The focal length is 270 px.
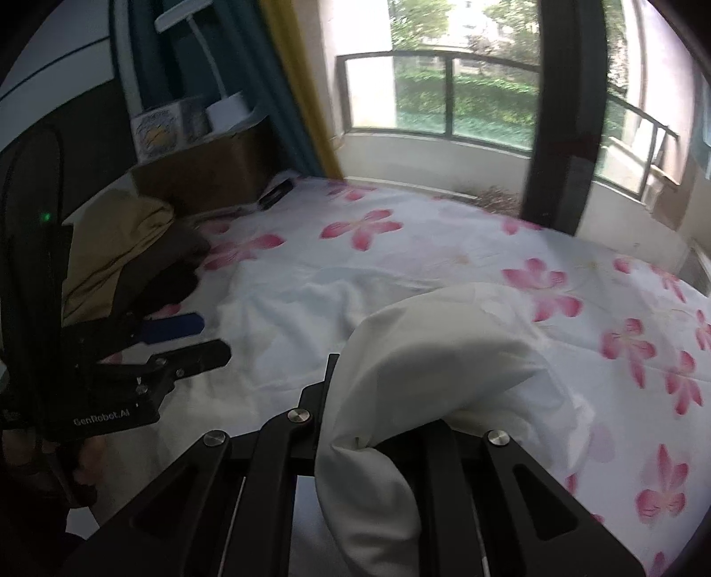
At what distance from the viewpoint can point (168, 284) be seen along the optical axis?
27.9 centimetres

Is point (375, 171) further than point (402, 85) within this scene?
Yes

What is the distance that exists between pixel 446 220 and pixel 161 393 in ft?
1.225

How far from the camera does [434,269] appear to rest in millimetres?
290

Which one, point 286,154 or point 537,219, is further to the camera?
point 286,154

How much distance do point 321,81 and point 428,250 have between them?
177.6 centimetres

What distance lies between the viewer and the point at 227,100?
1.336ft

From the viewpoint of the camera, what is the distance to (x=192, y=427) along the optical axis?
177mm

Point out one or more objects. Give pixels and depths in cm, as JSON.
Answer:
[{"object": "white garment", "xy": [427, 355], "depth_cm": 7.7}]

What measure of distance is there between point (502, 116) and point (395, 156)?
783mm

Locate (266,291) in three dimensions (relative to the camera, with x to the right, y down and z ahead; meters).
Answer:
(-0.093, -0.005, 0.283)

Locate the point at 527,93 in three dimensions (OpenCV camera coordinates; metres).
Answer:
(1.035, -1.213, 1.053)

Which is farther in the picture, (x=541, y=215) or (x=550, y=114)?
(x=541, y=215)

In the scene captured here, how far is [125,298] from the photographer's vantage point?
244 mm

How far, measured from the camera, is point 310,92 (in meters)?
0.323

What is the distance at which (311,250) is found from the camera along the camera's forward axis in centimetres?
32.9

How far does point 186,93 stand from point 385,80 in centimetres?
152.0

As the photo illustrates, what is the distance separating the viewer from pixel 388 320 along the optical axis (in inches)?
3.98
